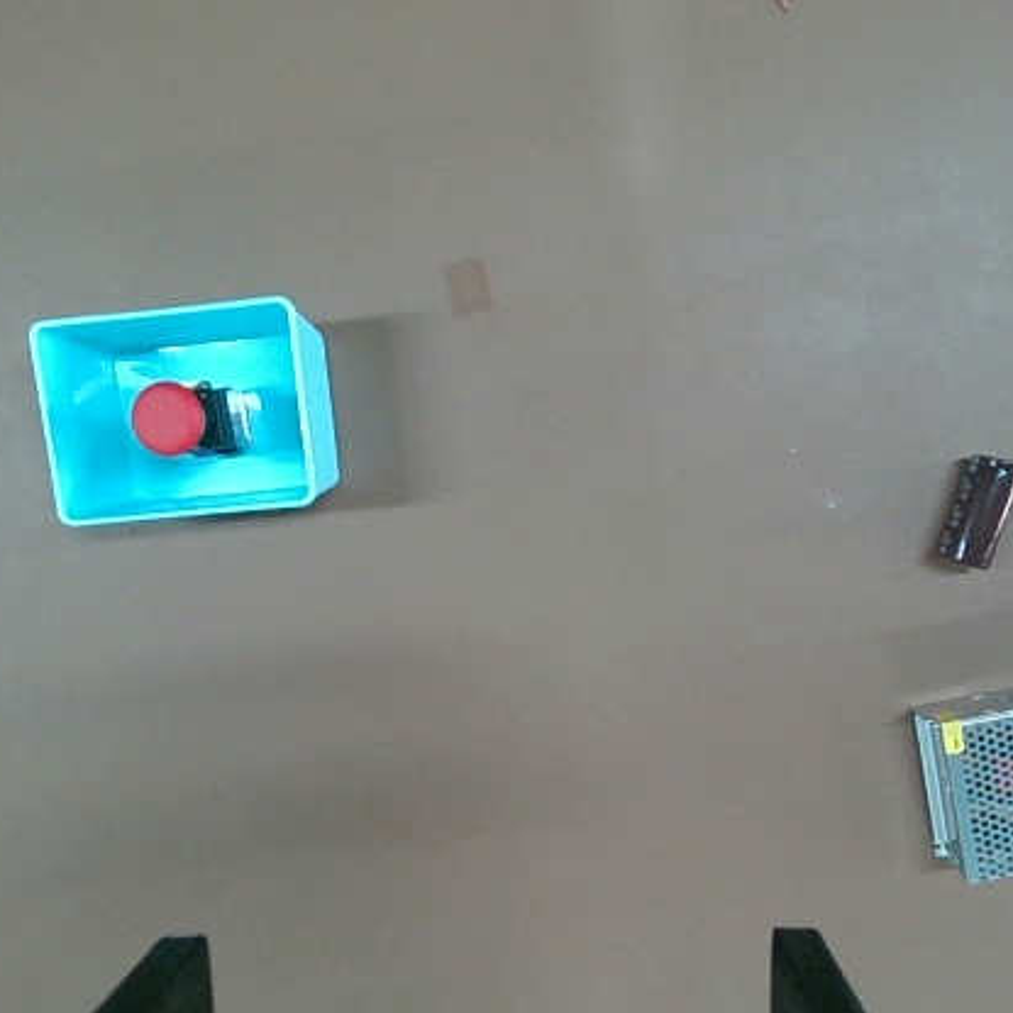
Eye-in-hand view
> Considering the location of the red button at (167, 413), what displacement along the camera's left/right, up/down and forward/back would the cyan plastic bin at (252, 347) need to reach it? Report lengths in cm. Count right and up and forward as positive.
(-2.2, -5.2, -7.0)
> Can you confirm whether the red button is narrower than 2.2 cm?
no
